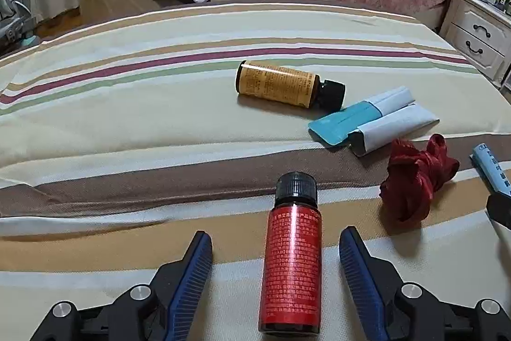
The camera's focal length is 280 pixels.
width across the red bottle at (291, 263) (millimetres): 23
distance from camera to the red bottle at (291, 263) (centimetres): 10
